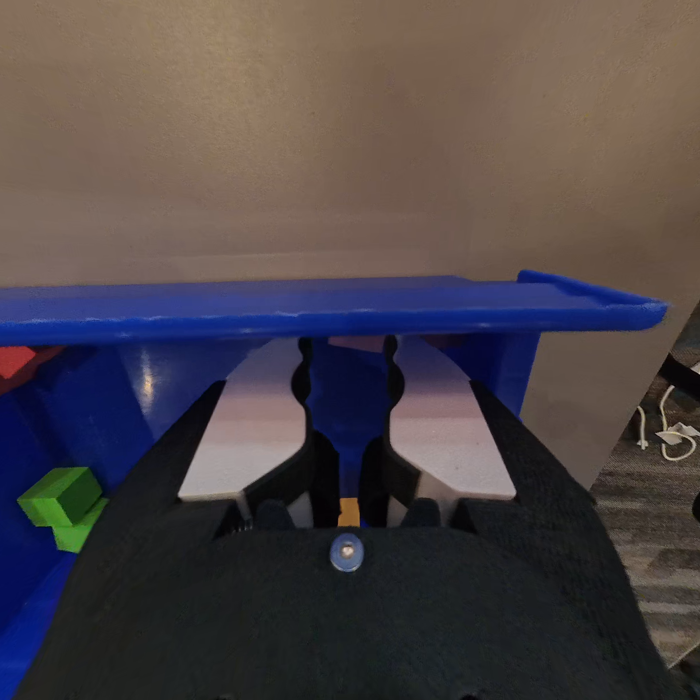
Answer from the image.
I need to know which of the point at (x=63, y=441) and the red block located at (x=15, y=361) is farther from the camera.
the point at (x=63, y=441)
Give me the range from the camera to the orange block located at (x=348, y=511).
0.202 metres
how far is the blue plastic bin located at (x=303, y=303) from the point at (x=78, y=399) in real life
0.202 metres
I'd like to know which is nearer the camera: the blue plastic bin located at (x=303, y=303) or the green block located at (x=60, y=496).
the blue plastic bin
I'd like to know the distance between the point at (x=431, y=442) and the red block located at (x=15, y=361).
0.193 metres
Let me know the depth of the point at (x=0, y=382).
0.151 metres
Figure out whether the point at (x=78, y=399) or the point at (x=489, y=308) is nearer the camera.
the point at (x=489, y=308)
